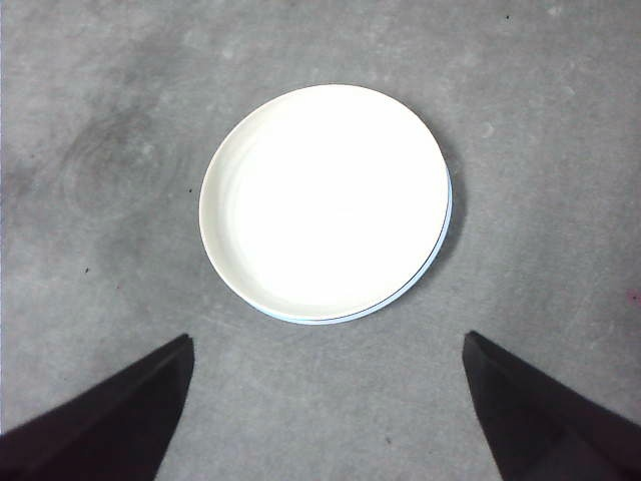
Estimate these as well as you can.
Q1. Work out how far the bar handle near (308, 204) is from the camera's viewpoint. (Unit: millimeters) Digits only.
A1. no bar handle visible

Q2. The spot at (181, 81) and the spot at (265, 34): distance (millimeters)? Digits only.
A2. 105

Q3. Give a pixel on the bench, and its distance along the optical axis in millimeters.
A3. not in view

